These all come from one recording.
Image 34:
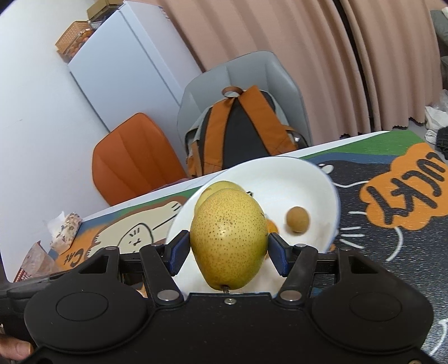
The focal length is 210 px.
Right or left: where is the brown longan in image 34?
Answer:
Right
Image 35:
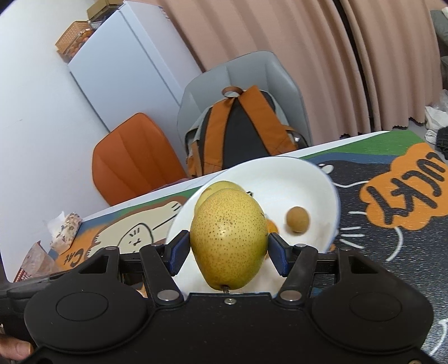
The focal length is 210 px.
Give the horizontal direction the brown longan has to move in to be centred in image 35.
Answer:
Left
